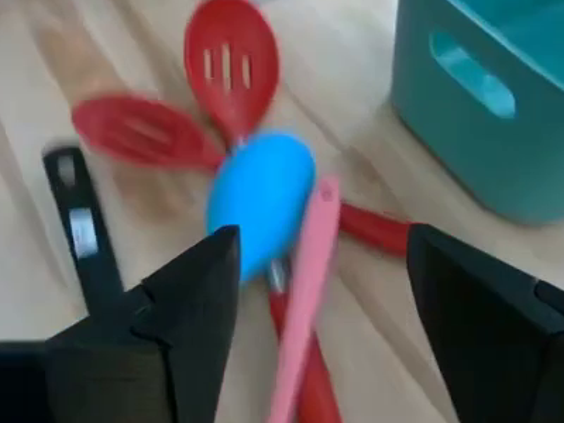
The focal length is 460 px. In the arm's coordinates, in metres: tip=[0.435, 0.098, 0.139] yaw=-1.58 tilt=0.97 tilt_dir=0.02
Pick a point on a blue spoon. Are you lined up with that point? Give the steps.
Blue spoon: pixel (261, 203)
Spot straight below the gripper: (320, 372)
Error right in the image ≈ -0.030 m
Error up in the image ≈ 0.078 m
Image right, in the arm's axes = (cos(yaw), sin(yaw)) = (cos(-1.58), sin(-1.58)) = (-0.009, -1.000)
Image up, in the arm's axes = (-sin(yaw), cos(yaw)) = (1.000, -0.009)
Move = error right · image right + error up · image up = -0.030 · (-0.009, -1.000) + 0.078 · (1.000, -0.009) = (0.078, 0.029) m
New position = tip + move = (0.435, 0.098) + (0.078, 0.029) = (0.513, 0.127) m
Distance to move = √(0.078² + 0.029²) = 0.083 m
Lined up (within 0.02 m)? 0.083 ≥ 0.02, so no
